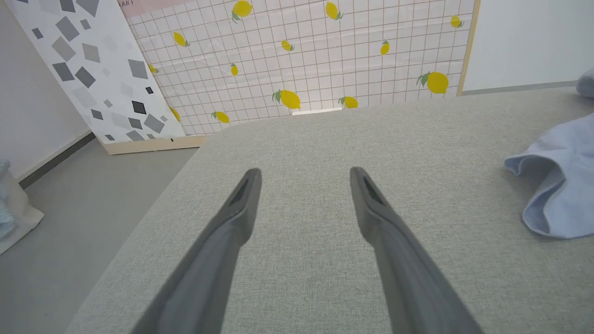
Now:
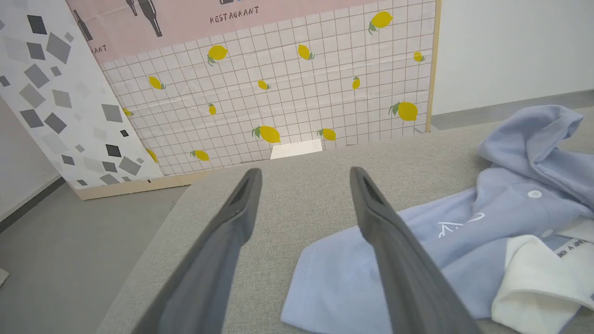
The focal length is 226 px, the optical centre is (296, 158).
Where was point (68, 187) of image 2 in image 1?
[97, 141]
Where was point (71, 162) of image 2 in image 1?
[100, 117]
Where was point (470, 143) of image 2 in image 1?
[503, 106]
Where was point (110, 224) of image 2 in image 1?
[135, 177]
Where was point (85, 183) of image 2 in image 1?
[113, 139]
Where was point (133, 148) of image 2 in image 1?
[157, 106]
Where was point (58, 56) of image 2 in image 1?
[87, 9]
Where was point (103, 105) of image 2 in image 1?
[129, 61]
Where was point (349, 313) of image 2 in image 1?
[357, 245]
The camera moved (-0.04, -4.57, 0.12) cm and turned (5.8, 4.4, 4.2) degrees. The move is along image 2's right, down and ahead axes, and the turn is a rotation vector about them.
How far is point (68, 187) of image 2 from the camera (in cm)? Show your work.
Same point in image 1: (97, 141)
Lens distortion: too large to triangulate
Depth ≈ 144.9 cm
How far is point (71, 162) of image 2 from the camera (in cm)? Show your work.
Same point in image 1: (100, 117)
Lens distortion: too large to triangulate
Depth ≈ 107.2 cm
